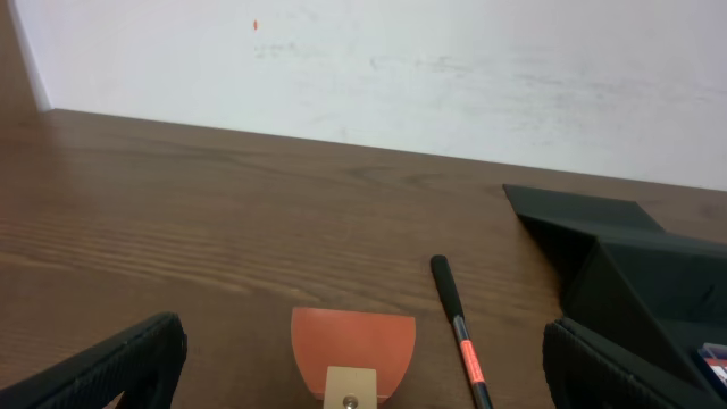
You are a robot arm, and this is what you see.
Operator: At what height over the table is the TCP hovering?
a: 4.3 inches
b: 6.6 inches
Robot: b: 6.6 inches
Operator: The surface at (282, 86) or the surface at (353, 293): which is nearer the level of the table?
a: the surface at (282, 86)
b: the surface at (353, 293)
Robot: b: the surface at (353, 293)
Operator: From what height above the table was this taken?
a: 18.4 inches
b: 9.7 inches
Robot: b: 9.7 inches
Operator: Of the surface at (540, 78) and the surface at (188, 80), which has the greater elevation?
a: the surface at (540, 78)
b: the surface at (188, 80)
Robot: a: the surface at (540, 78)
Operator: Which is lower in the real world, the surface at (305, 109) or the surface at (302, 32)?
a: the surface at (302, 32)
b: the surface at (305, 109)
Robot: b: the surface at (305, 109)
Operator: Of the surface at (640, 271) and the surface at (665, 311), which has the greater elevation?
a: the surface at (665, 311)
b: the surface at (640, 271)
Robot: b: the surface at (640, 271)
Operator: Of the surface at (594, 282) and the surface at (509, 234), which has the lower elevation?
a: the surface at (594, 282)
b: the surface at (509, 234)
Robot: b: the surface at (509, 234)
